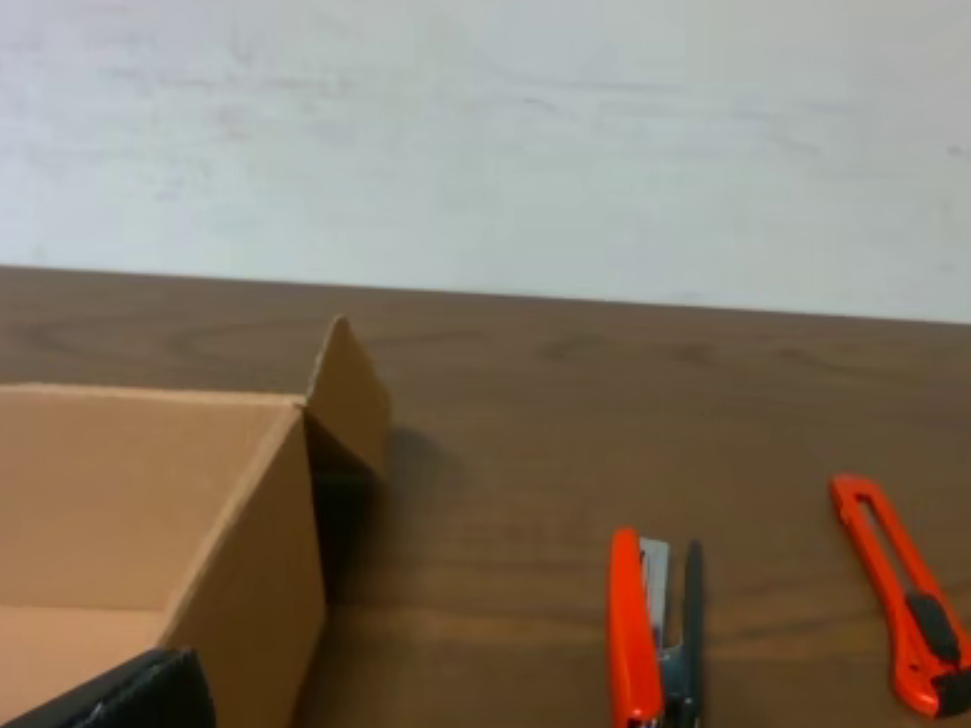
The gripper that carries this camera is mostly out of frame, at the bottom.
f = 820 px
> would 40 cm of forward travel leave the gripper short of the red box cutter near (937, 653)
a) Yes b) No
b) No
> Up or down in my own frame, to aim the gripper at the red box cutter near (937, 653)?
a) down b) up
a) down
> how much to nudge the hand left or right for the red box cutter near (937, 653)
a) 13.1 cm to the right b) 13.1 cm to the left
a) 13.1 cm to the right
